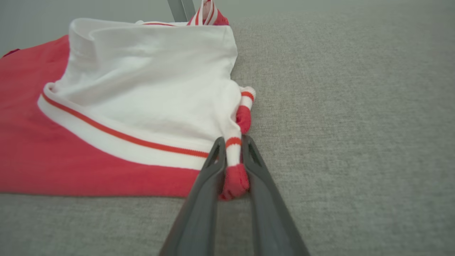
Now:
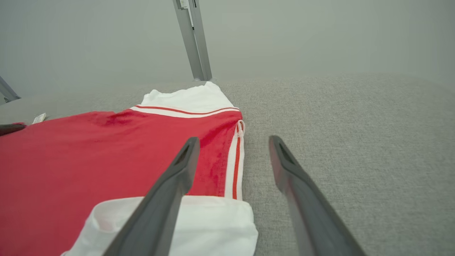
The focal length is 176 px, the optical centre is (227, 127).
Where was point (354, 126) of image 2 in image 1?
[378, 52]
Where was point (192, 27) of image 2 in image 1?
out of view
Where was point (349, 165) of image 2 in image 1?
[377, 97]
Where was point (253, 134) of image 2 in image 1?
[242, 69]
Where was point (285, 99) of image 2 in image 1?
[285, 29]
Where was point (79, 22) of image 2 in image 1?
out of view
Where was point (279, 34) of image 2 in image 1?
out of view
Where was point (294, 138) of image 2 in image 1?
[298, 69]
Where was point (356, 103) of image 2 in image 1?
[378, 28]
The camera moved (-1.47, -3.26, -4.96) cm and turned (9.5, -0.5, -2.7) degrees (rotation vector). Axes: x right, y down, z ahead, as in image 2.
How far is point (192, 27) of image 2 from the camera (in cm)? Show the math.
Match in image 1: out of view, so can't triangulate
Estimated depth ≈ 55.9 cm
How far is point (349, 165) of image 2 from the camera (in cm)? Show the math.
Match in image 1: (377, 97)
Lens distortion: small
Without the rotation = (377, 97) rotated by (-9.5, 0.5, 2.7) degrees = (379, 133)
Disparity in y = 133 - 165 = -32 px
Pixels from centre = 133 - 127 = 6 px
Depth = (focal length · move down - pixels from centre · move ahead) / disparity = (176 · (-3.26) - 6 · (-4.96)) / (-32) = (-573.76 - (-29.76)) / (-32) = -544 / (-32) = 17.0 cm
